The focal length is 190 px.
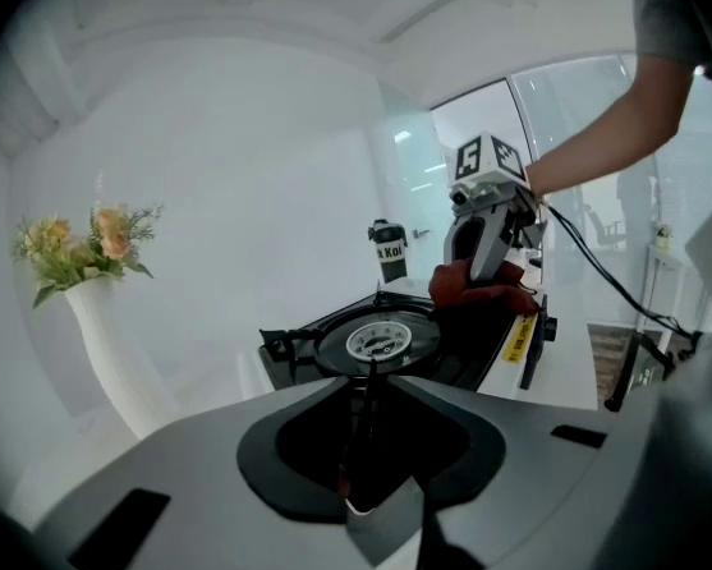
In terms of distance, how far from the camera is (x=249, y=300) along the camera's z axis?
0.839 metres

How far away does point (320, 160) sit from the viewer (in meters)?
0.977

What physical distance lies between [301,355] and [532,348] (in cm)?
21.8

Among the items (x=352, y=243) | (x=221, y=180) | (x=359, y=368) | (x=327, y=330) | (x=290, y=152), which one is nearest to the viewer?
(x=359, y=368)

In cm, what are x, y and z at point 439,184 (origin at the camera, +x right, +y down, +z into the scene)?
(81.9, -100.2, 168.7)

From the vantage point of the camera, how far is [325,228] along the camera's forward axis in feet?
3.415

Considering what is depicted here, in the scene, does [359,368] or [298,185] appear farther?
[298,185]

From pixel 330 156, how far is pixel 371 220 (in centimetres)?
47.3

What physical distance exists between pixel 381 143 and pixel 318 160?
1.898 ft

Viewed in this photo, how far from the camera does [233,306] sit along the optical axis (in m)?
0.796

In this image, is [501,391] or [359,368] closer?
[501,391]

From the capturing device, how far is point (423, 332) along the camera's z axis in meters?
0.189

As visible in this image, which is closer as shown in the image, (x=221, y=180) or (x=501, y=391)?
(x=501, y=391)

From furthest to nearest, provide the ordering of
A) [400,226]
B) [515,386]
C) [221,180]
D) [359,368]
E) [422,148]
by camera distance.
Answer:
[422,148] > [221,180] > [400,226] > [359,368] > [515,386]

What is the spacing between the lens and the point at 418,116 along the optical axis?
1453 mm

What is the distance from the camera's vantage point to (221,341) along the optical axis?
0.771m

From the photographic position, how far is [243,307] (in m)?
0.824

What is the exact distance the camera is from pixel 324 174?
1.003 metres

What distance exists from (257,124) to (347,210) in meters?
0.680

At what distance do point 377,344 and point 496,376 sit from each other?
11.7 centimetres

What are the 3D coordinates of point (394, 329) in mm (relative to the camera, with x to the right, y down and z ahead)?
(43, 50, 211)

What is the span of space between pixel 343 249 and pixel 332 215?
208 mm

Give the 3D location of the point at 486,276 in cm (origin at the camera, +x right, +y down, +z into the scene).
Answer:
(14.0, -0.9, 18.3)
